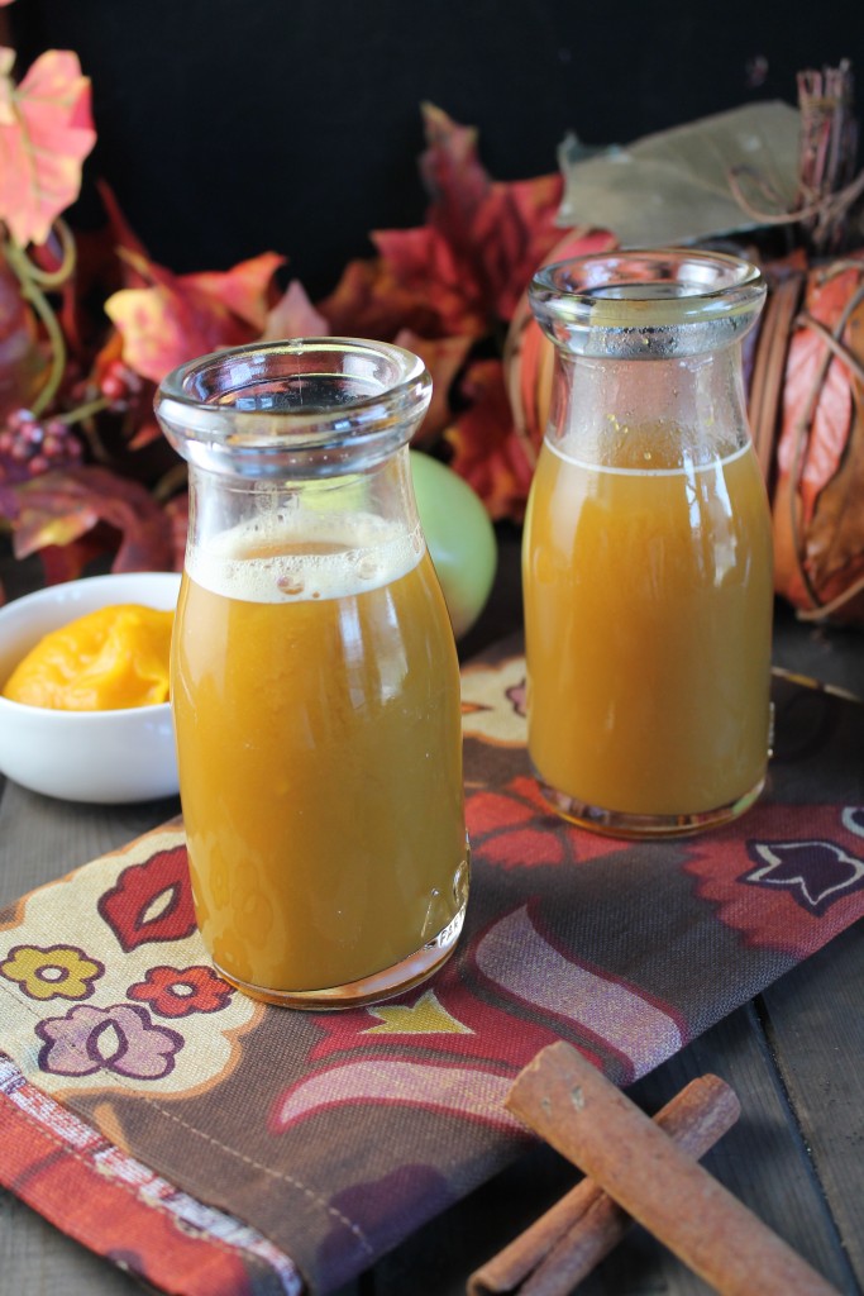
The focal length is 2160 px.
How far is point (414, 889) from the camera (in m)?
0.47
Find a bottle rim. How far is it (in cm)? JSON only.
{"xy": [278, 413], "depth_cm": 43.0}
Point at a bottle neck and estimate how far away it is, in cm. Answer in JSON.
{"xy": [305, 505], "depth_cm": 45.1}
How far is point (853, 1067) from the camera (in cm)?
46.2
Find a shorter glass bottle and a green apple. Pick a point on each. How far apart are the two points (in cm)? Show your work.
Shorter glass bottle: at (313, 676), depth ≈ 44.3 cm
Green apple: at (454, 538), depth ≈ 63.2 cm
Difference in the image plane ≈ 4.9 cm
Depth difference = 63.2 - 44.3 = 18.9 cm
Total distance = √(difference in the image plane² + depth difference²) = √(4.9² + 18.9²) = 19.5 cm
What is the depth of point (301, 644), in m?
0.44
